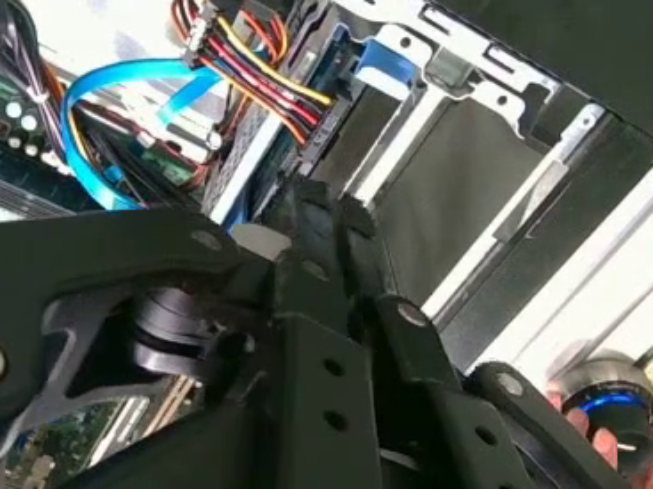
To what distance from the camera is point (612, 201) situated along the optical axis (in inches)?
8.82

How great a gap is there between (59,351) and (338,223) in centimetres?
7.5

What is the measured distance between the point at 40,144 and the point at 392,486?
0.327m

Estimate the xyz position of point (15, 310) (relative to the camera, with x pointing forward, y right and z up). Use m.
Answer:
(0.076, -0.035, -0.007)

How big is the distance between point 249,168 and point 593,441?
332 millimetres

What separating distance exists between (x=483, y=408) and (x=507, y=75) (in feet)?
0.426

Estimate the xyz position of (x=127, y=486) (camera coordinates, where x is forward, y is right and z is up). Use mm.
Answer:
(68, -20, -24)

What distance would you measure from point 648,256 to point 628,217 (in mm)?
33

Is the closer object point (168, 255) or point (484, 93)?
point (168, 255)

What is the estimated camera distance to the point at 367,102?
0.742 feet

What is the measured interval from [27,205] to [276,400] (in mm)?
326

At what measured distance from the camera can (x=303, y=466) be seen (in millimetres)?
72

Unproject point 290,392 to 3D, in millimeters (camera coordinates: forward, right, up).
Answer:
(82, -4, -17)

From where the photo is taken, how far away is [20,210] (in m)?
0.381

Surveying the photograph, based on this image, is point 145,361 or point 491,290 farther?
point 491,290

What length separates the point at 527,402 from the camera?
0.117 metres

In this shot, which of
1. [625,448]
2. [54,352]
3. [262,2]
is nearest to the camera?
[54,352]

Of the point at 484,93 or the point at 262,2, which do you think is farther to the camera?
the point at 484,93

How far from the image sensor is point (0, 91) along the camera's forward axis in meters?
0.354

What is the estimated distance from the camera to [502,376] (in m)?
0.123

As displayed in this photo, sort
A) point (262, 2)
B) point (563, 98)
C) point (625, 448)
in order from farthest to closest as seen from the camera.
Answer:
point (625, 448) > point (563, 98) > point (262, 2)

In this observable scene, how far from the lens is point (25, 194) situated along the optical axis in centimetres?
35.4

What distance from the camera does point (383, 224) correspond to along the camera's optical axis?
1.275ft
